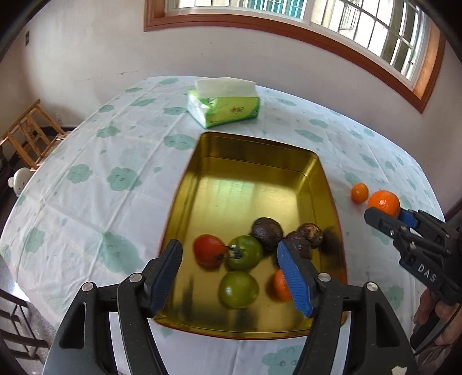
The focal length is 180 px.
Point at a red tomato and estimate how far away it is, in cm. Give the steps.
Pixel: (210, 250)
Edges: (193, 243), (223, 258)
Size in pixels = √((223 − 193)² + (258 − 243)²) = 34 px
Physical size ≈ 3.3 cm
Depth = focal length × physical size / size in pixels = 180 × 3.3 / 34 = 17.5 cm
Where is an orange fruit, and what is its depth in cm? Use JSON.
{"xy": [360, 191], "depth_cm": 24.3}
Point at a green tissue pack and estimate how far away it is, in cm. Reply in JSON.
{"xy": [217, 100], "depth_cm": 29.8}
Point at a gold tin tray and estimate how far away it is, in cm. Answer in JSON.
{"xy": [238, 180], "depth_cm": 25.4}
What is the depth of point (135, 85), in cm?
48.0
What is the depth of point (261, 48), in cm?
56.3
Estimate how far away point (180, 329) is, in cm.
10.1
